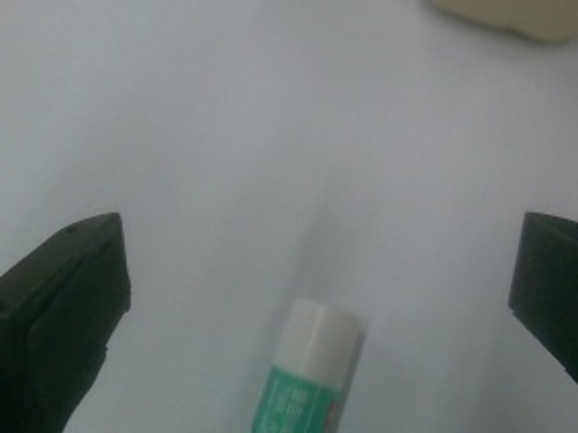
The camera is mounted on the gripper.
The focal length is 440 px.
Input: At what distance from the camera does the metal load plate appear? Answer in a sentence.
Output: I don't see any metal load plate in this image.
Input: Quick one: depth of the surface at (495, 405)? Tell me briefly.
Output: Around 16.2 cm.
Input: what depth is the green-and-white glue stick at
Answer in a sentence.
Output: It's about 15.0 cm away.
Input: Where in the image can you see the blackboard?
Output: I can't see the blackboard here.
